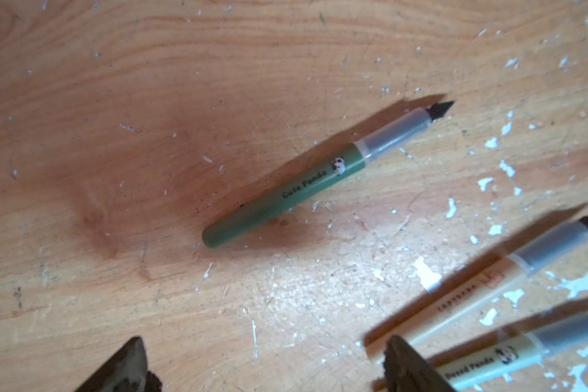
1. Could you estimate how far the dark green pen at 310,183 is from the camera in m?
0.121
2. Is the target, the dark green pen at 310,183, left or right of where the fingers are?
right
